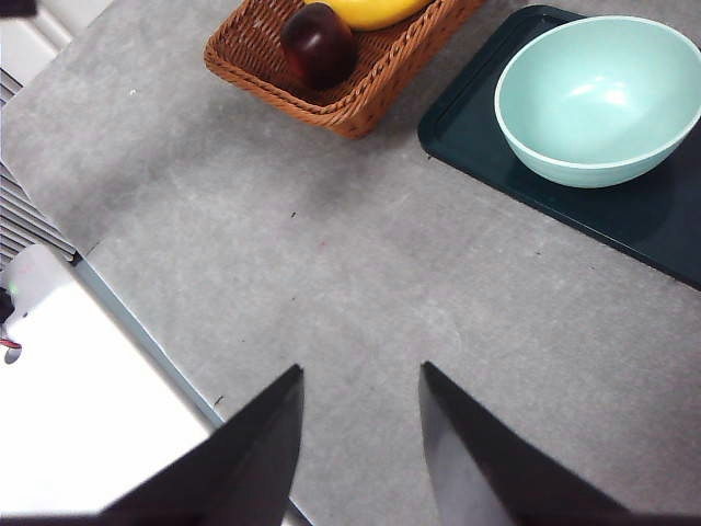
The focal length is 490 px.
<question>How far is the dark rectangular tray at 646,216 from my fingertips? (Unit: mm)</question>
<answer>approximately 273mm</answer>
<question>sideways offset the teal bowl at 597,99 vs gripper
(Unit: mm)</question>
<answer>171mm right</answer>
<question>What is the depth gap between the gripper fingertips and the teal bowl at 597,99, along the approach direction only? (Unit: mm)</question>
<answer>approximately 271mm</answer>
